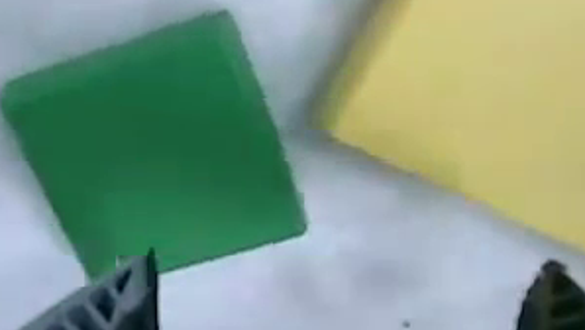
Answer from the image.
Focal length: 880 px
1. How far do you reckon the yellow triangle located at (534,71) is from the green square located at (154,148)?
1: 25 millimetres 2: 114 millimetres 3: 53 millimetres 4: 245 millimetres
3: 53 millimetres
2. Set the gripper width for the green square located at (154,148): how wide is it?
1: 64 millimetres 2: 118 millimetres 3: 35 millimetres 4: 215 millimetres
3: 35 millimetres
